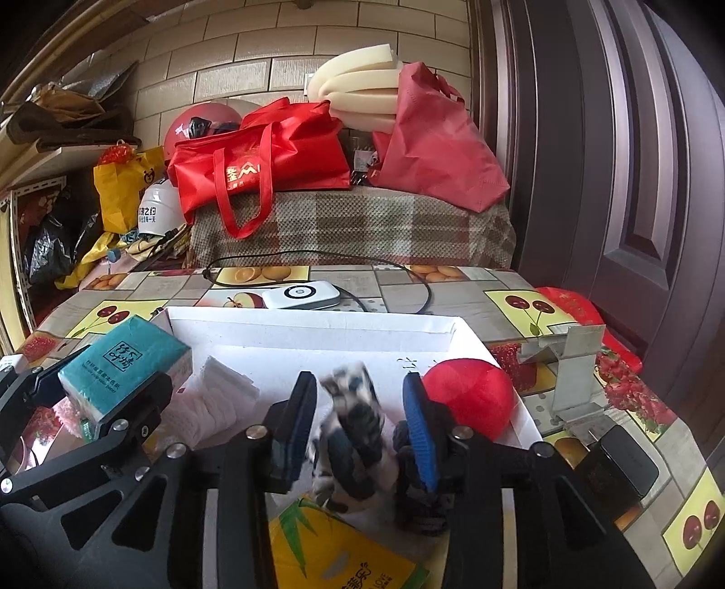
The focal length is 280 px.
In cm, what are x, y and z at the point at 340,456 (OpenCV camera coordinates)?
(-0.8, 6.2, 10.5)

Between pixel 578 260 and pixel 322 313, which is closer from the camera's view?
pixel 322 313

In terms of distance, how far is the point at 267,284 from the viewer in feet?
1.329

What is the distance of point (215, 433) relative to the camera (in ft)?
0.515

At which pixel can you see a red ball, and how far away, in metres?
(471,394), 0.155 metres

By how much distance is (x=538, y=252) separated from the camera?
1.907 ft

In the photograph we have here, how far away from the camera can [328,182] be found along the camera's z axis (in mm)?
548

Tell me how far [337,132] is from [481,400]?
60.2 cm

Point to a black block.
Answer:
(621,466)

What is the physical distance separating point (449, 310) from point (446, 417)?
0.932 ft

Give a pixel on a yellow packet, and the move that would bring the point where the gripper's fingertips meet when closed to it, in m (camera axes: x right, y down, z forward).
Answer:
(335,547), offset (-0.011, 0.067, -0.042)

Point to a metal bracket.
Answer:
(576, 362)

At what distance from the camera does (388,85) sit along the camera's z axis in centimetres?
48.0

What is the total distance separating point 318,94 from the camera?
20.16 inches

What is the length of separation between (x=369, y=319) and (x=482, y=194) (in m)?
0.406

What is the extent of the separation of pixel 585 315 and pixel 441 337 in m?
0.505

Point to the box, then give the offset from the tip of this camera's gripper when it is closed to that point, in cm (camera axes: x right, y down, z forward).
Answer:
(316, 330), offset (-4.0, -1.6, 12.3)

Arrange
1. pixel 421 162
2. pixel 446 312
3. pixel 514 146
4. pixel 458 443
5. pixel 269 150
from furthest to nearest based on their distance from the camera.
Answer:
pixel 514 146
pixel 421 162
pixel 269 150
pixel 446 312
pixel 458 443

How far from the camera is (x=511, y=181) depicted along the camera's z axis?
1.920ft

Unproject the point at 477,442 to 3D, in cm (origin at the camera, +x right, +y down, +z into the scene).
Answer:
(3.5, 4.0, 7.1)

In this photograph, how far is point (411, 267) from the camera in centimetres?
48.1

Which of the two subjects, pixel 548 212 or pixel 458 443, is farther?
pixel 548 212
